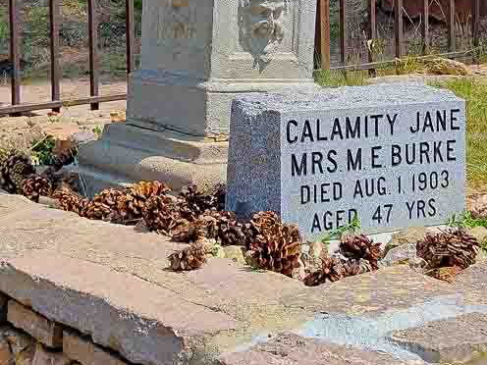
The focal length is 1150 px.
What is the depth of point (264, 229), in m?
3.47
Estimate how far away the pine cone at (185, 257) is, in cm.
319.8
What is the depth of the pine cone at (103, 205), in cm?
395.3
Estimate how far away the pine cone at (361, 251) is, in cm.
338.2
